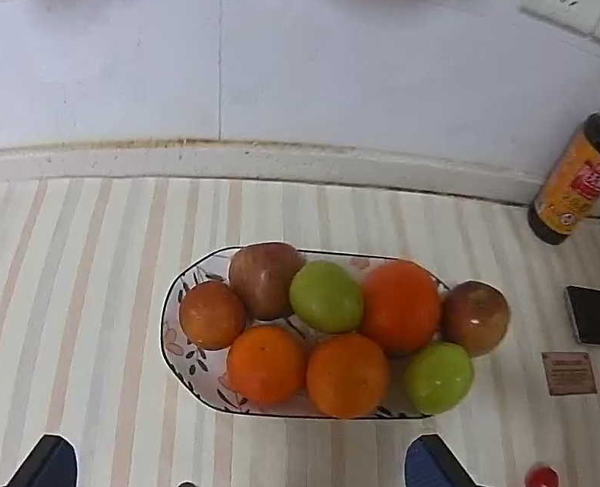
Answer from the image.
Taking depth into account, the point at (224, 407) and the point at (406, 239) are 276 millimetres apart.
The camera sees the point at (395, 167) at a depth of 528 millimetres.
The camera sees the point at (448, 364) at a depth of 344 millimetres.
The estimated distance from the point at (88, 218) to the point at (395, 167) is 347 millimetres.
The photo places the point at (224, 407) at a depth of 344 millimetres.
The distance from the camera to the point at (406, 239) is 510 millimetres.
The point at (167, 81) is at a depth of 428 millimetres.
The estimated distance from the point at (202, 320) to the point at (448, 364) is 196 millimetres.
